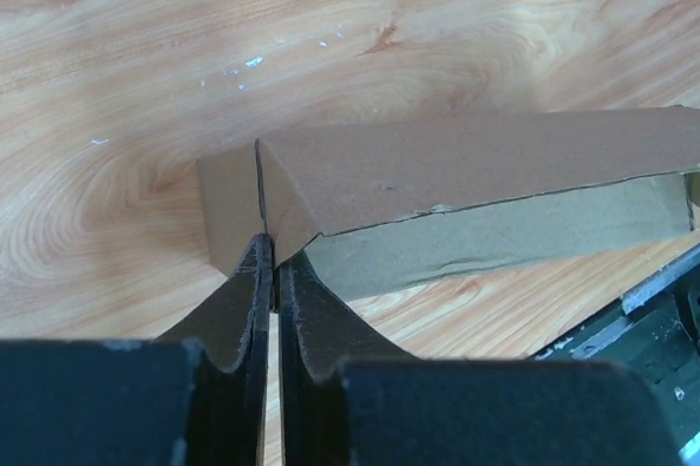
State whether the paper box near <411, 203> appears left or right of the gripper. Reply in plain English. I'd say right.
